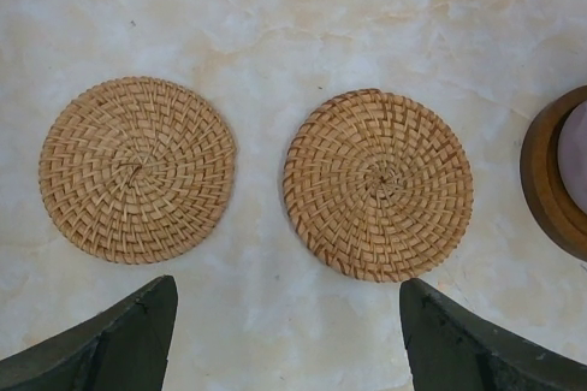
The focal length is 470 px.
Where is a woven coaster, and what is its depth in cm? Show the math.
Pixel: (379, 175)
Endpoints: (291, 143), (464, 230)
Size in the image = sqrt((464 - 291)**2 + (230 - 143)**2) = 194 px
Actual size ~ 10.6 cm
Distance from the camera = focal length * actual size / size in the image = 470 * 10.6 / 194 = 25.7 cm
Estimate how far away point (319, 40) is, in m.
0.270
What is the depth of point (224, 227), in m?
0.247
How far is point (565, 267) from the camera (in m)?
0.269
